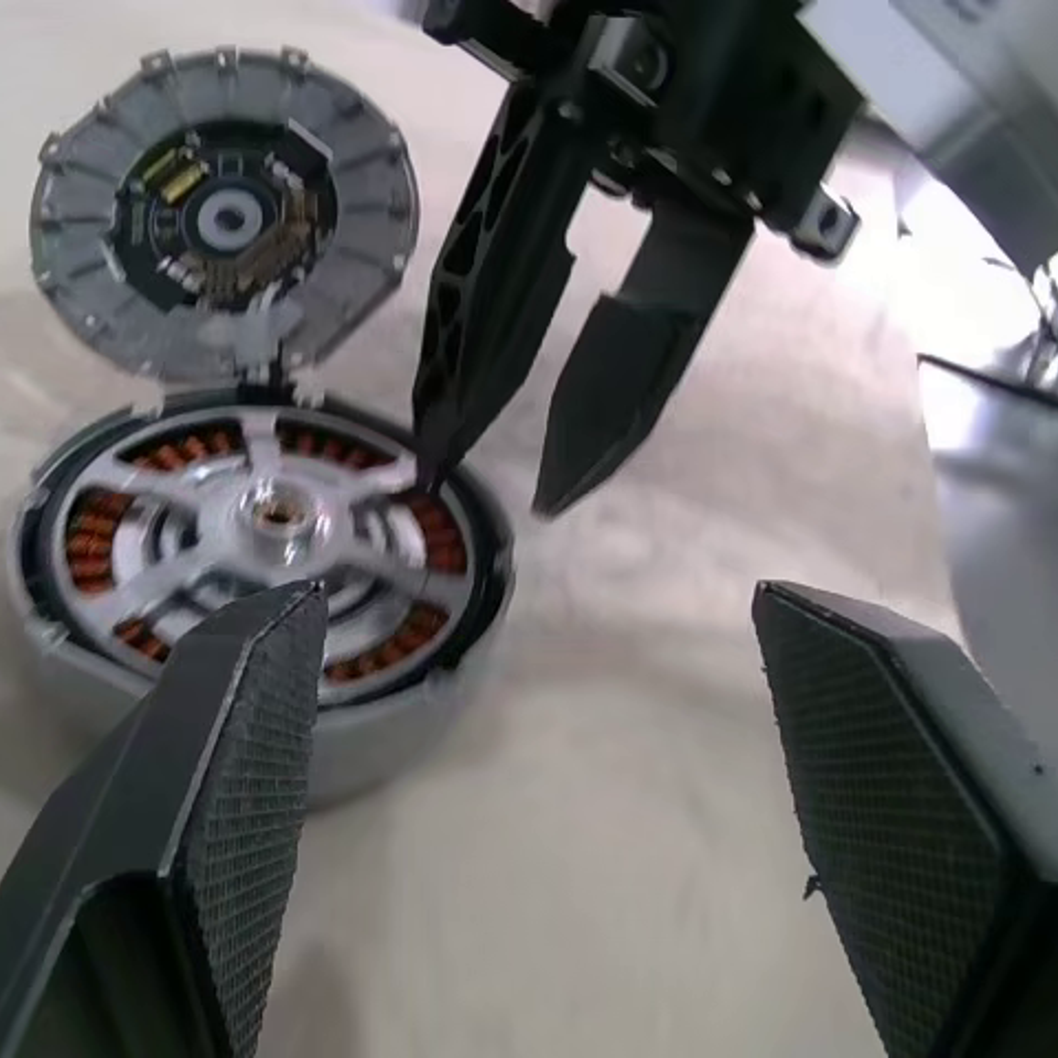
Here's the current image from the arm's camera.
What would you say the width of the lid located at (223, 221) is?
Just about 79 millimeters.

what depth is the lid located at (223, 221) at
The camera is 181 millimeters from the lid located at (223, 221).

